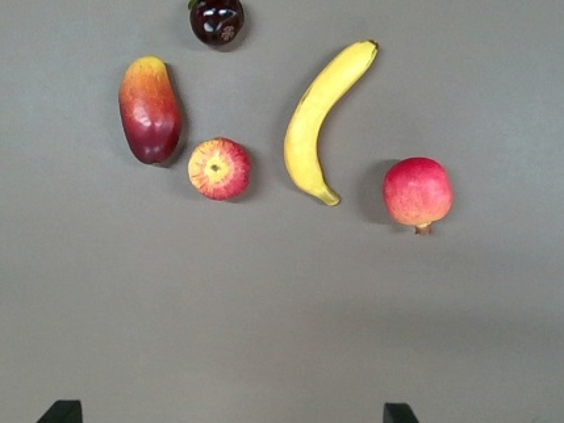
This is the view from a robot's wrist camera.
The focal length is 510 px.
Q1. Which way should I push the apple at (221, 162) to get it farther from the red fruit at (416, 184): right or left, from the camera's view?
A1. left

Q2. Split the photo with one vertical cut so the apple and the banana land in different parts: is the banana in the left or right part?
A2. right

